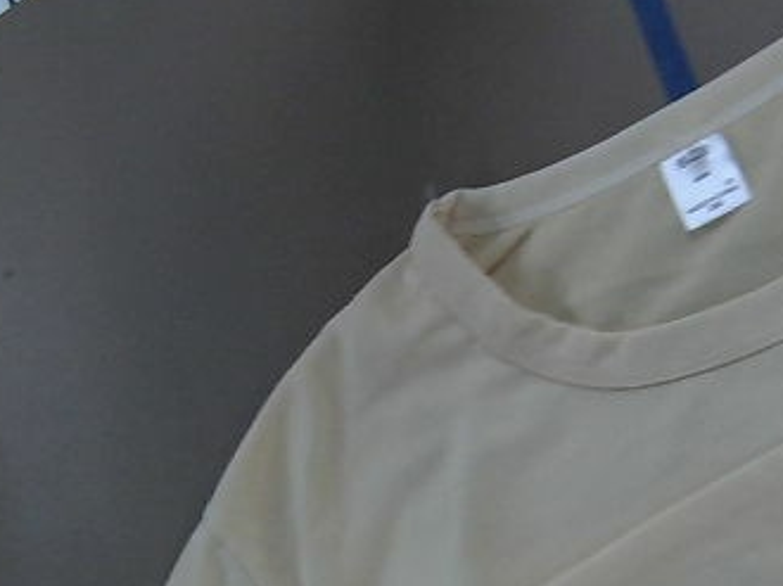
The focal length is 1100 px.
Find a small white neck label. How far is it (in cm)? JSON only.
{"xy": [701, 176], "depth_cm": 34.0}
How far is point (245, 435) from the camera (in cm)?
40.5
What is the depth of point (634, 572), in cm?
33.2
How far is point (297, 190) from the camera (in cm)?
40.5
